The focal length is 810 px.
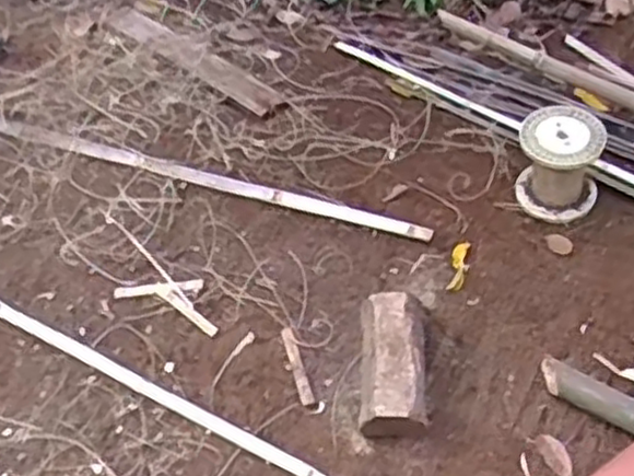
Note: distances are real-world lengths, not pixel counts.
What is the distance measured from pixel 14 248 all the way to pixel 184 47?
2.550 ft

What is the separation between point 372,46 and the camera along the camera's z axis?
7.841ft

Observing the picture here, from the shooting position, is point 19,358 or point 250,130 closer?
point 19,358

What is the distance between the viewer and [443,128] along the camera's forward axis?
2050 mm

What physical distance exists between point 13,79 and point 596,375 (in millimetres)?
1863

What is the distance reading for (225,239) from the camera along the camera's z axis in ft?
6.524

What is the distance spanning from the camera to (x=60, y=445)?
1731 millimetres

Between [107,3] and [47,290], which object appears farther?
[107,3]

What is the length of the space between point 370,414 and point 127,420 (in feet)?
1.703

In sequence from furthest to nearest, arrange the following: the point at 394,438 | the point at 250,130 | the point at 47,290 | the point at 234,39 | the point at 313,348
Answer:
1. the point at 234,39
2. the point at 250,130
3. the point at 47,290
4. the point at 313,348
5. the point at 394,438

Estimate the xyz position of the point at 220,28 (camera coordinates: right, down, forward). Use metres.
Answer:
(-0.287, -0.636, 2.555)

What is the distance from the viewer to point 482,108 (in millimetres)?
2069

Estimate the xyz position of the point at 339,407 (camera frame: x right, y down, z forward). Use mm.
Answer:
(48, 352, 1675)

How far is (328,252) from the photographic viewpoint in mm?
1927

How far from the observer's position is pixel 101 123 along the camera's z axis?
2.323 meters

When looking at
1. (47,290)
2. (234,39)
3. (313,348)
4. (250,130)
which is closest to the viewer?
(313,348)

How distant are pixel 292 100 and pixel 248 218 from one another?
1.407 ft

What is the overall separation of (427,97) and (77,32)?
116.1 cm

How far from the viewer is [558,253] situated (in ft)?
5.821

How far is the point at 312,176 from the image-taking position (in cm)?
207.5

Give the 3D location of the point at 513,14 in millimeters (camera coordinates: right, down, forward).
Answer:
(592, -675, 2401)

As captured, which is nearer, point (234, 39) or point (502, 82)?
point (502, 82)

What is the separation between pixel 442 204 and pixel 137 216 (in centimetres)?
75.4
